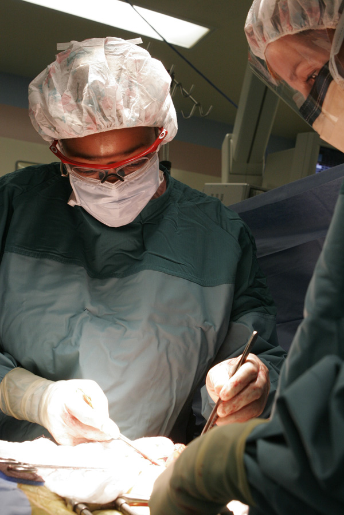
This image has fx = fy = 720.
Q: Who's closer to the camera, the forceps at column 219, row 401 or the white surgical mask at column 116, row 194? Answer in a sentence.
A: The forceps are in front.
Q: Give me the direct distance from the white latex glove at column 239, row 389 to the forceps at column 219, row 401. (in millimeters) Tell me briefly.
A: 37 mm or so.
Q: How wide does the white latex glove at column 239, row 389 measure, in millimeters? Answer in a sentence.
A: That'd be about 106 mm.
